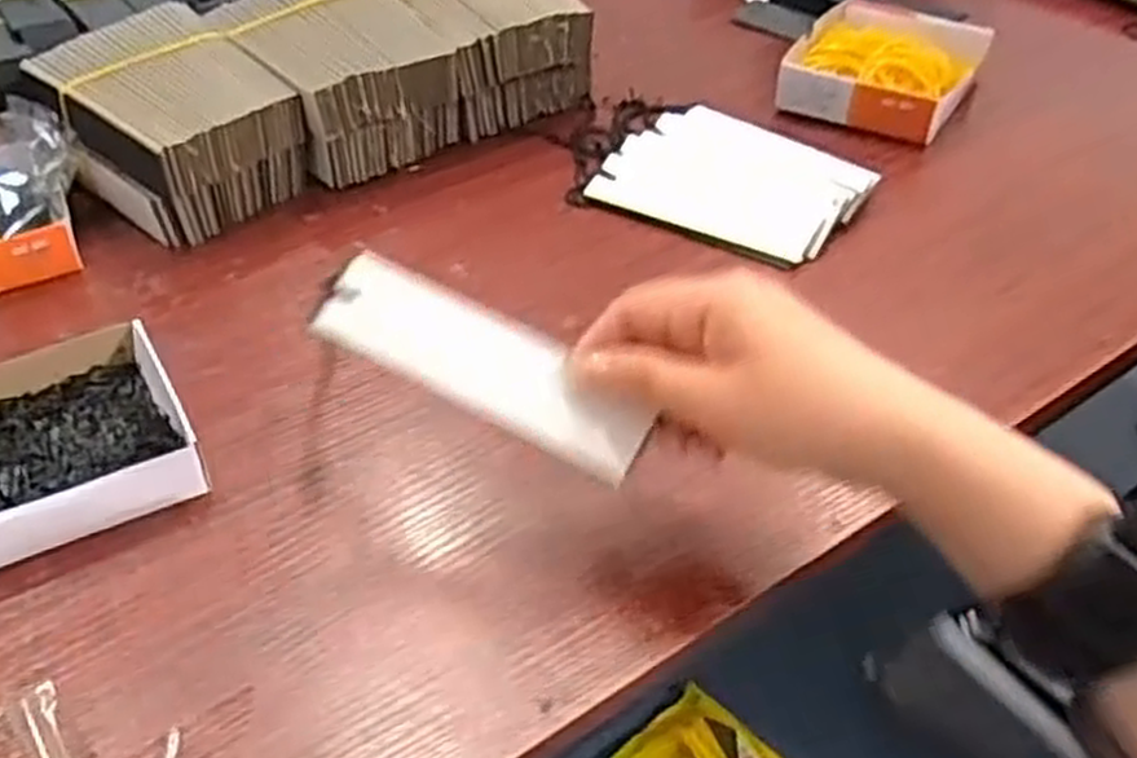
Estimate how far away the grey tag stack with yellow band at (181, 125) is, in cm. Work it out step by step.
Edges: (107, 25), (250, 219)
Actual size ≈ 13.8 cm
Size in the image = √((250 − 107)² + (219 − 25)²) = 241 px
Focal length ≈ 1020 px
Depth = focal length × actual size / size in the image = 1020 × 13.8 / 241 = 58.4 cm
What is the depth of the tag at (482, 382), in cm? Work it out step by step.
Edges: (331, 283), (646, 444)
Actual size ≈ 12.6 cm
Size in the image = √((646 − 331)² + (444 − 283)²) = 354 px
Depth = focal length × actual size / size in the image = 1020 × 12.6 / 354 = 36.3 cm
